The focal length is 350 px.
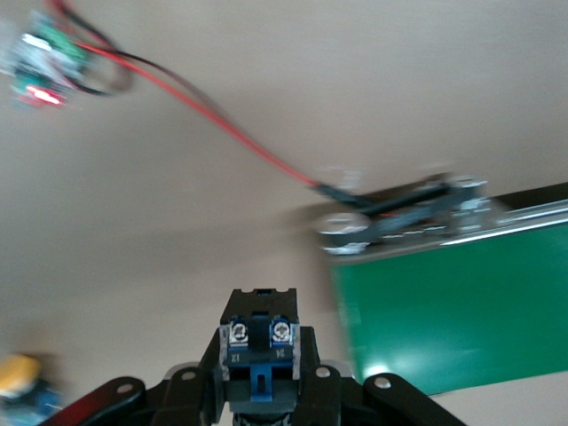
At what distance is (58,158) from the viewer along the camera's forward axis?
0.863ft

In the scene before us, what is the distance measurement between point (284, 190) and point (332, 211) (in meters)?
0.04

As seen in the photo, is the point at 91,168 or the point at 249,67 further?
the point at 91,168

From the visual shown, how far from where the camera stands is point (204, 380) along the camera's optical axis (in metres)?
0.11

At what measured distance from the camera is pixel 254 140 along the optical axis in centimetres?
26.5

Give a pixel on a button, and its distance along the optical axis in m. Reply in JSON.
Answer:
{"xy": [259, 351], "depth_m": 0.121}

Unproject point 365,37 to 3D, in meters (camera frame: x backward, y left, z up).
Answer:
(-0.238, -0.055, 0.125)

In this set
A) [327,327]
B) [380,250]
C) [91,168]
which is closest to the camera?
[380,250]

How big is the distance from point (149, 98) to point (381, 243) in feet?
0.64

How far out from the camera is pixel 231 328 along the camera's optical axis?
0.407ft

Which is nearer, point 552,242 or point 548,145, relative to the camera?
point 552,242

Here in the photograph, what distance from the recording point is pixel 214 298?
326 mm

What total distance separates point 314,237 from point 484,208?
0.14 meters

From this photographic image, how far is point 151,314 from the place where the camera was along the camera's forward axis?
0.33 metres

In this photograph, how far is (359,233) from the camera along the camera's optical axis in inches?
8.99

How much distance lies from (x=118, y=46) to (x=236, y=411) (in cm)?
23.7

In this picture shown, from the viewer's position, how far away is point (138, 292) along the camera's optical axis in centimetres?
31.9

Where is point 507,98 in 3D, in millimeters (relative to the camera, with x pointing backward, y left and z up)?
(-260, -169, 90)
